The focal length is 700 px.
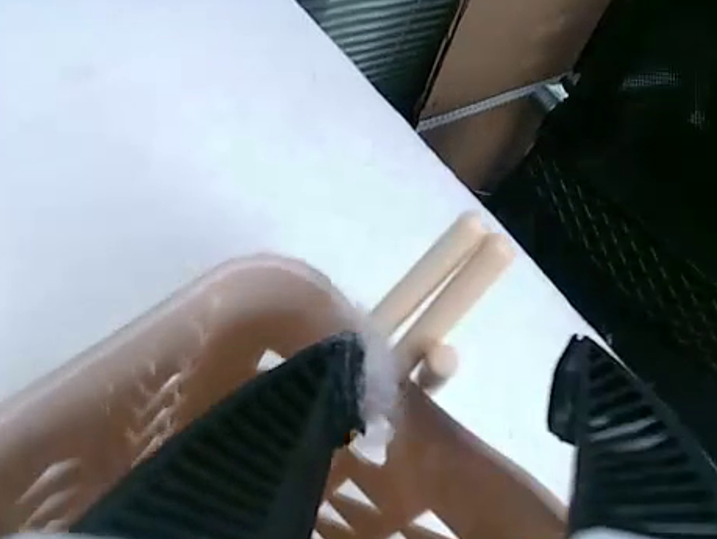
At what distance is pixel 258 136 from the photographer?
0.371 m

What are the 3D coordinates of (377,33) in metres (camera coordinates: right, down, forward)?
(0.028, -0.354, 1.039)

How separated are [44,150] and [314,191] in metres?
0.125

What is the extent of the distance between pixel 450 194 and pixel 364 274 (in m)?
0.087

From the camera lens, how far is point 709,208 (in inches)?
22.36

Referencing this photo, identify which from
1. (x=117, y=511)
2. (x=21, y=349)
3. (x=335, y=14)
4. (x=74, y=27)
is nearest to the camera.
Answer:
(x=117, y=511)

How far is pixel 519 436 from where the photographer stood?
12.90 inches

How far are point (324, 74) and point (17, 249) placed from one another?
0.674 ft

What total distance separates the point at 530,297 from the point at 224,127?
186mm

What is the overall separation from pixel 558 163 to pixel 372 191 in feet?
1.106

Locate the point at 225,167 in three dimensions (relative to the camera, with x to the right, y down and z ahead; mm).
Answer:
(-66, -50, 351)

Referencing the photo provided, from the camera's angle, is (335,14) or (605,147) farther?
(335,14)

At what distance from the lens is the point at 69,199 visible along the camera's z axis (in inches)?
12.16

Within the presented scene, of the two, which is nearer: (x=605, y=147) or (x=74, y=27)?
(x=74, y=27)

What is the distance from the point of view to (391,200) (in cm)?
38.1

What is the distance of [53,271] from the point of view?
11.34 inches

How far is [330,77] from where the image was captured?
0.419 meters

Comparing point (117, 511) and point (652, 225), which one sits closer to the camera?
point (117, 511)

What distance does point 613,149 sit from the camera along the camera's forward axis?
0.624m

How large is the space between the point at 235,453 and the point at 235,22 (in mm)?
365

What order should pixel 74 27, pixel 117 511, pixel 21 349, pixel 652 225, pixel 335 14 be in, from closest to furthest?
1. pixel 117 511
2. pixel 21 349
3. pixel 74 27
4. pixel 652 225
5. pixel 335 14

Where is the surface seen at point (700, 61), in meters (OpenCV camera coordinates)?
(0.264, -0.160, 0.526)

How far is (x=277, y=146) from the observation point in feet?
1.220
